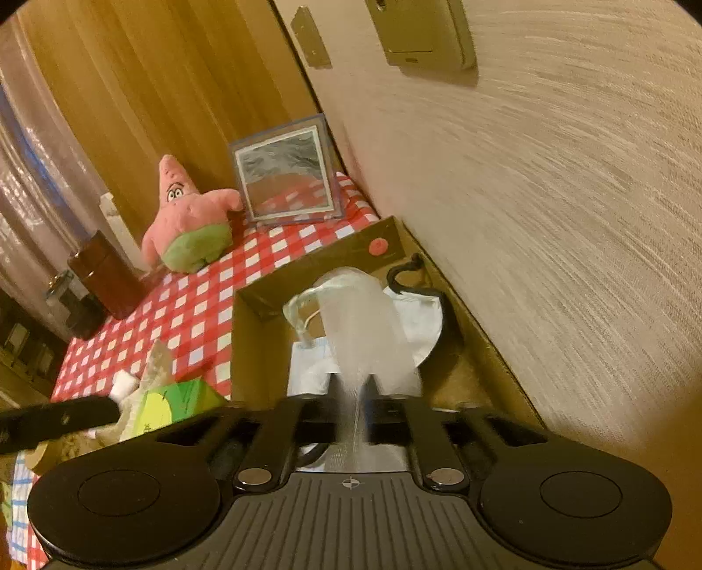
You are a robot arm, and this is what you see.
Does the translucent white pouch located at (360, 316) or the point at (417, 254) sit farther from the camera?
point at (417, 254)

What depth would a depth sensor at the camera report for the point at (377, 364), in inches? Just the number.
5.6

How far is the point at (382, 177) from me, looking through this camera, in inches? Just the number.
14.5

